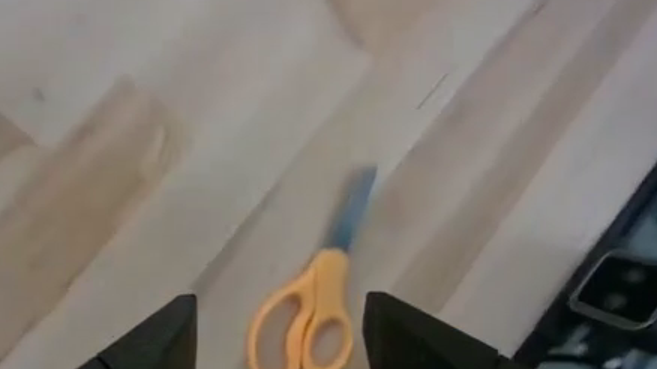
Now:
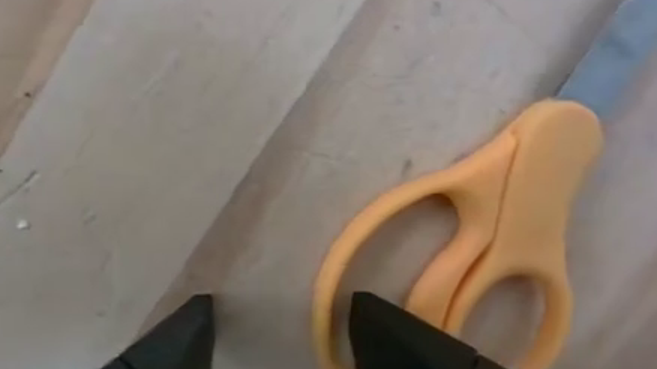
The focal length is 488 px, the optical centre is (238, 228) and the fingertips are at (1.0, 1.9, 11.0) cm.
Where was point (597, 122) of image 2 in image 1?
[343, 258]
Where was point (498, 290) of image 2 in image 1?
[324, 328]
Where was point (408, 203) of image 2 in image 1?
[279, 295]
